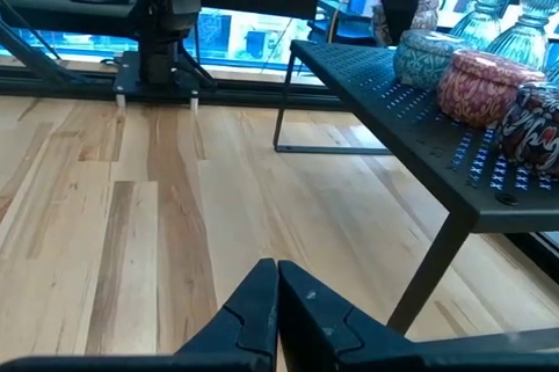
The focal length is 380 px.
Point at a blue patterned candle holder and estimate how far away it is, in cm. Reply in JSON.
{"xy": [426, 50], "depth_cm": 30.9}
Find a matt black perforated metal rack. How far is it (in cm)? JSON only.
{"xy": [498, 198], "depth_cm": 18.3}
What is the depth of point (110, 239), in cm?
32.5
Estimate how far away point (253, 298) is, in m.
0.079
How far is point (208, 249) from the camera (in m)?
0.330
